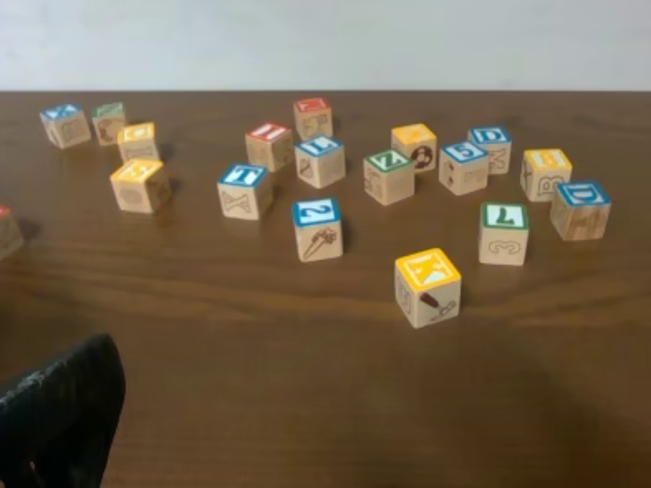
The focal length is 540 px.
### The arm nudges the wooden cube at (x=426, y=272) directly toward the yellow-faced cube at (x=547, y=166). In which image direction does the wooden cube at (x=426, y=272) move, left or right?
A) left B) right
B) right

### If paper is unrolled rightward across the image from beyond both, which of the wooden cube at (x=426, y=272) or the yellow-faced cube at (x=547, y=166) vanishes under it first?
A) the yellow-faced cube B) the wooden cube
B) the wooden cube

